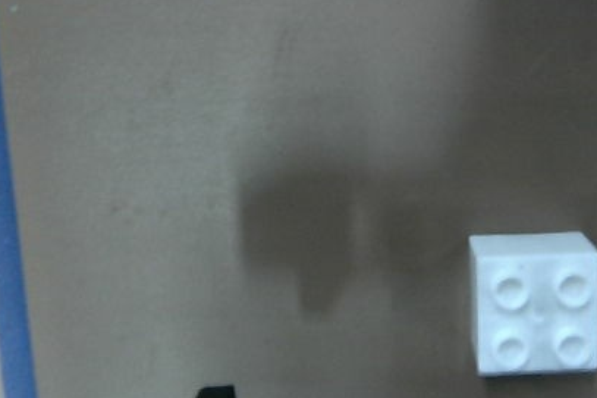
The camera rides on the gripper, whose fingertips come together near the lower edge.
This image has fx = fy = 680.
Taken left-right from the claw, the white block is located 0.023 m right.
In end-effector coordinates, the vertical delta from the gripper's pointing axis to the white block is 0.023 m up.
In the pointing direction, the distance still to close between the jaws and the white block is 0.012 m.
